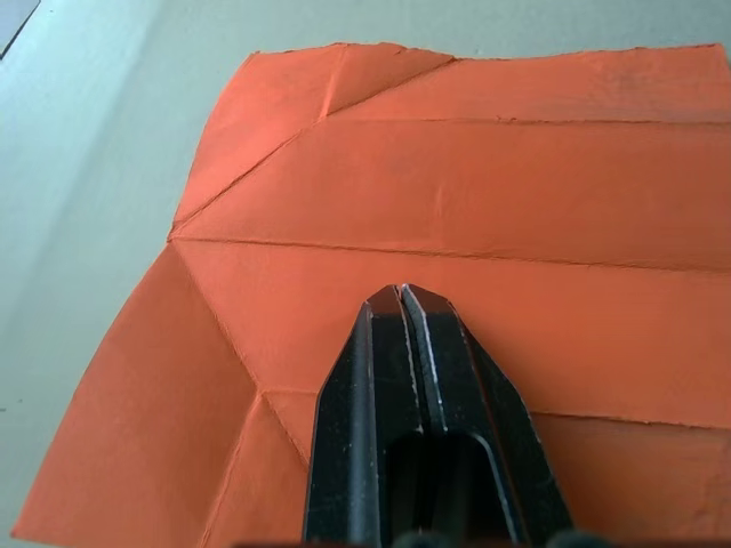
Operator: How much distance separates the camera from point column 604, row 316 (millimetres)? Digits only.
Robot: 92
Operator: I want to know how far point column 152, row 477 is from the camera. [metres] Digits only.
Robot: 0.087
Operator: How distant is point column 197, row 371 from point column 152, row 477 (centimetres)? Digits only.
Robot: 2.2
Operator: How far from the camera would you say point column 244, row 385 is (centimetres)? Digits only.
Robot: 9.8
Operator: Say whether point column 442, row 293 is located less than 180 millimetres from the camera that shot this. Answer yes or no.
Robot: Yes.
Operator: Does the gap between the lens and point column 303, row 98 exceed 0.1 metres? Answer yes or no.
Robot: Yes.
